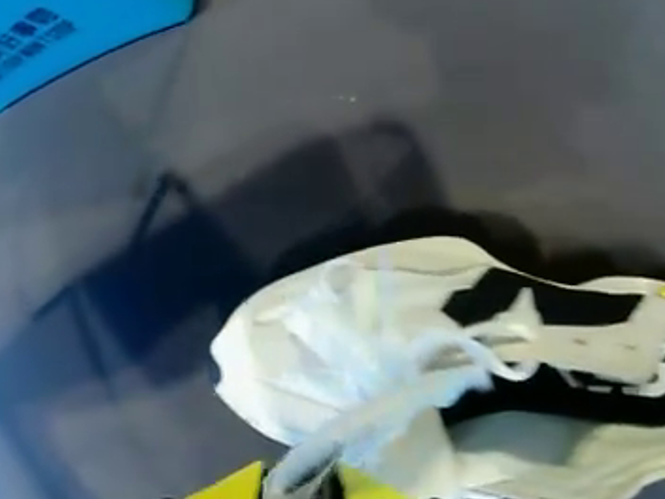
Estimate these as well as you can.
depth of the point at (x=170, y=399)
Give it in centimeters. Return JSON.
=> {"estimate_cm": 24.8}
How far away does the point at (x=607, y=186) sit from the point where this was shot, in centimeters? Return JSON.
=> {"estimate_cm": 19.4}
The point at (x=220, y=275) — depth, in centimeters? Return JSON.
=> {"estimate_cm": 24.3}
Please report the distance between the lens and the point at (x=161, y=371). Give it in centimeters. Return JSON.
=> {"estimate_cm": 25.1}
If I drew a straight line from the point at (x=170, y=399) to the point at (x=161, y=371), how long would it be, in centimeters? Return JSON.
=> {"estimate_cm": 2.1}
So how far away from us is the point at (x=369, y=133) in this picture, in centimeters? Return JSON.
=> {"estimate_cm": 22.7}
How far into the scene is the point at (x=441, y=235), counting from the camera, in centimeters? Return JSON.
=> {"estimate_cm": 21.5}
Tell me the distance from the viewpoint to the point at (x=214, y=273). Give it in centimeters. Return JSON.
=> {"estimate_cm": 24.4}
